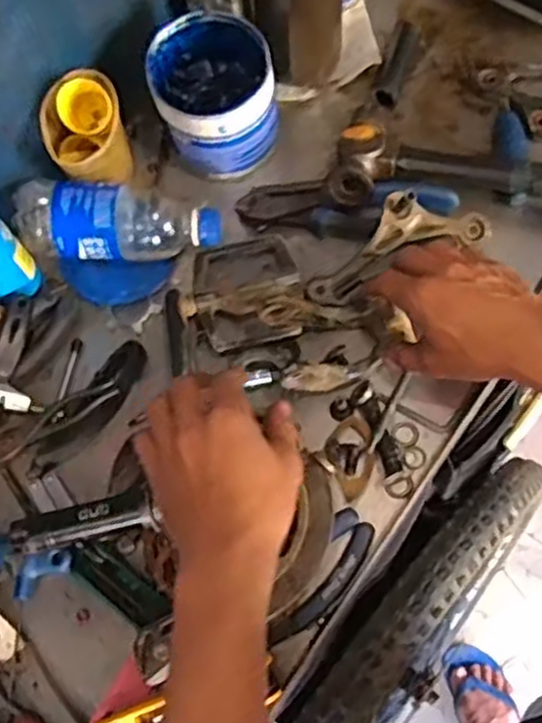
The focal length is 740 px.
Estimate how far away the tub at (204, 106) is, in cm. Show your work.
Edge pixels: (211, 12), (212, 179)
True size ~ 14.6 cm
Size in pixels = sqrt((212 - 211)**2 + (179 - 12)**2) = 167 px
Distance = focal length * true size / size in pixels = 740 * 14.6 / 167 = 64.7 cm
